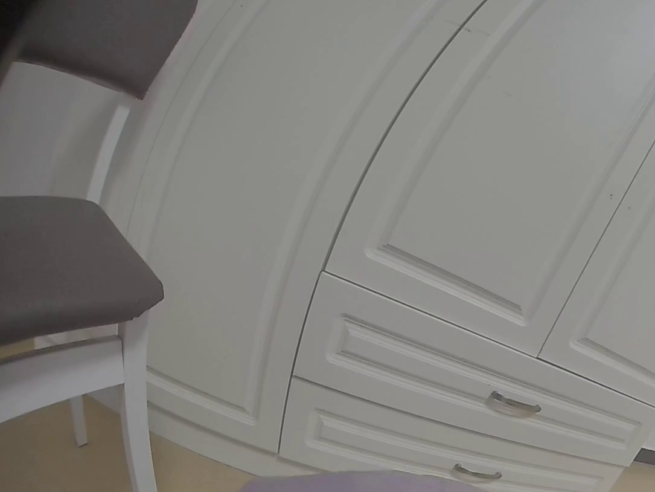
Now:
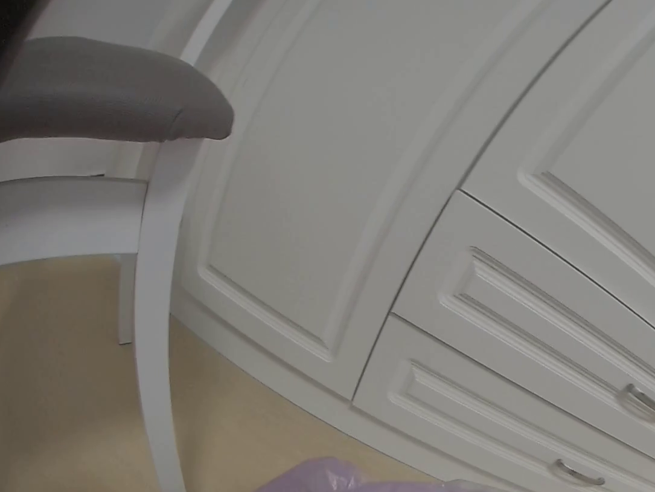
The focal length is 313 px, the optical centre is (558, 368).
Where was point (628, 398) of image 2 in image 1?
[496, 403]
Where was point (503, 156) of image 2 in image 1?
[351, 239]
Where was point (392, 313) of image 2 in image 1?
[294, 376]
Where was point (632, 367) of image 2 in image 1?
[492, 378]
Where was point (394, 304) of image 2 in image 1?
[294, 369]
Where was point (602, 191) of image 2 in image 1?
[432, 249]
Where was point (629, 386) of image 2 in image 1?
[494, 393]
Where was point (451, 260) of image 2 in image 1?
[329, 326]
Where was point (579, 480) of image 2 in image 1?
[479, 478]
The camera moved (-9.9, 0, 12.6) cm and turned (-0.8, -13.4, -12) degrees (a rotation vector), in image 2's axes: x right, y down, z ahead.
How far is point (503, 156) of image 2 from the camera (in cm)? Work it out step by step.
Same point in image 1: (351, 239)
Lens distortion: too large to triangulate
Depth: about 32.3 cm
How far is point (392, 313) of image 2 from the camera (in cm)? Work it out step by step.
Same point in image 1: (294, 376)
Lens distortion: too large to triangulate
Depth: about 39.3 cm
